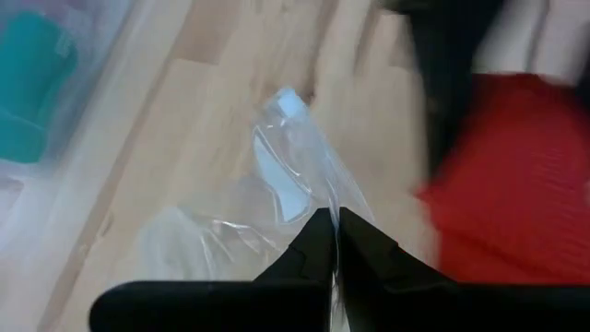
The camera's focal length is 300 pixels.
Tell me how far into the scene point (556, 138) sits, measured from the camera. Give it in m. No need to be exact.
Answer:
~0.10 metres.
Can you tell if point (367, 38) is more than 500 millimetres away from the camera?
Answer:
No.
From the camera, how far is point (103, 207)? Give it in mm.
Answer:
~233 millimetres.
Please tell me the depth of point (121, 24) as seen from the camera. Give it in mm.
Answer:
~276 millimetres.
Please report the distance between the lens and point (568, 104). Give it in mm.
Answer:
~104 millimetres.
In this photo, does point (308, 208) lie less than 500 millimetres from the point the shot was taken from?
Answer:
Yes.
